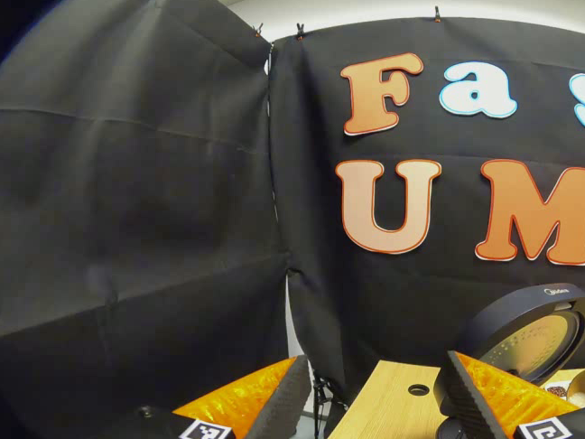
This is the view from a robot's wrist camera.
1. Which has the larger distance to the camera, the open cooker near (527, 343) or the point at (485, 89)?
the point at (485, 89)
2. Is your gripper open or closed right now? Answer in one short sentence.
My gripper is open, with its two fingers apart.
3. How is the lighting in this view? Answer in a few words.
Bright enough to see clearly
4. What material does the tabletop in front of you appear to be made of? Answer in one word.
Wood
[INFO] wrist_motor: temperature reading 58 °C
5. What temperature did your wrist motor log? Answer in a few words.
58 °C
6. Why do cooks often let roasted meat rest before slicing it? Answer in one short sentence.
Resting helps the meat keep more of its juices when it is cut.
